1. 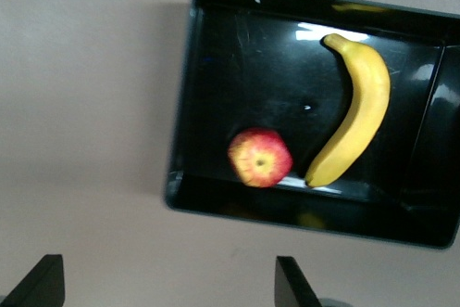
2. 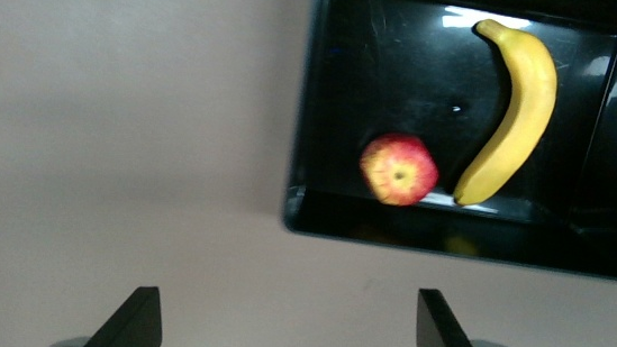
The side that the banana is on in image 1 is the right.
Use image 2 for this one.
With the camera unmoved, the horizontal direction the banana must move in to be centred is left.
